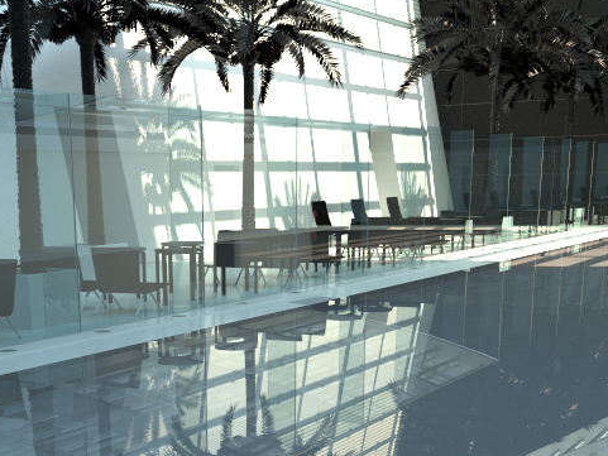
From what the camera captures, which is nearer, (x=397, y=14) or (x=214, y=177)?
(x=214, y=177)

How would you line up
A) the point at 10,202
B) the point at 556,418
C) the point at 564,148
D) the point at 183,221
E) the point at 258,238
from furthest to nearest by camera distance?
the point at 564,148 → the point at 258,238 → the point at 183,221 → the point at 10,202 → the point at 556,418

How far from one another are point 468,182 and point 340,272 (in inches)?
266

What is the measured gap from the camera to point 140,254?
14116mm

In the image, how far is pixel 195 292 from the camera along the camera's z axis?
50.2 ft

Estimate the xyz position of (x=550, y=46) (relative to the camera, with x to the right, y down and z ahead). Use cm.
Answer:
(580, -411, 2906)

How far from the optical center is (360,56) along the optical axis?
37947 mm

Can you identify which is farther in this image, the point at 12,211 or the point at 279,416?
the point at 12,211

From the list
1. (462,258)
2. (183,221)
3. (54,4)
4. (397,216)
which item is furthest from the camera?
(462,258)

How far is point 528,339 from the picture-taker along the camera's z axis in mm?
12405

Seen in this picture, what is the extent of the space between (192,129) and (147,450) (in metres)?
8.53

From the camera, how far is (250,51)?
987 inches

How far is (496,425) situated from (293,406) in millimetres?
1612

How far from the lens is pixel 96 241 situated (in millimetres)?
13284

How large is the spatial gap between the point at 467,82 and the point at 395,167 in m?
22.2

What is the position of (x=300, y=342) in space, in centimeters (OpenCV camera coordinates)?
(-3, 123, 1225)

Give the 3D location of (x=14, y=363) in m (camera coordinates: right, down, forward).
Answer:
(-2.87, 1.28, 10.85)

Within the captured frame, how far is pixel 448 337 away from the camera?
12559mm

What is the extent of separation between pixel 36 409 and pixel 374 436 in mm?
2774

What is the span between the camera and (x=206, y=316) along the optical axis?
1465 cm

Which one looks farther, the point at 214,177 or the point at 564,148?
the point at 564,148

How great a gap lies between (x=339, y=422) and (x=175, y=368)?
9.64 ft

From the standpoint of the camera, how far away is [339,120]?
19357mm
